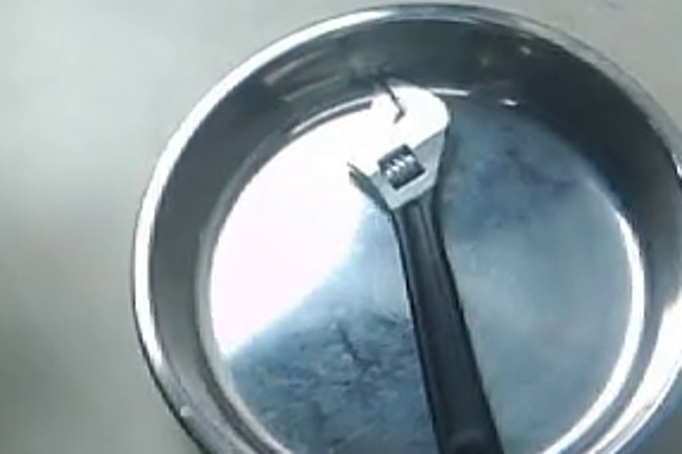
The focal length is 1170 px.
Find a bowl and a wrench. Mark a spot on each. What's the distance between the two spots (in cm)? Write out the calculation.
Bowl: pixel (172, 379), depth ≈ 48.3 cm
Wrench: pixel (431, 305), depth ≈ 48.9 cm
Difference in the image plane ≈ 11.2 cm
Depth difference = 48.9 - 48.3 = 0.6 cm
Straight-line distance = sqrt(difference in the image plane^2 + depth difference^2) = sqrt(11.2^2 + 0.6^2) = 11.2 cm
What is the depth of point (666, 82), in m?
0.528
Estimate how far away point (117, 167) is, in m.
0.564
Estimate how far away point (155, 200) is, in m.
0.516
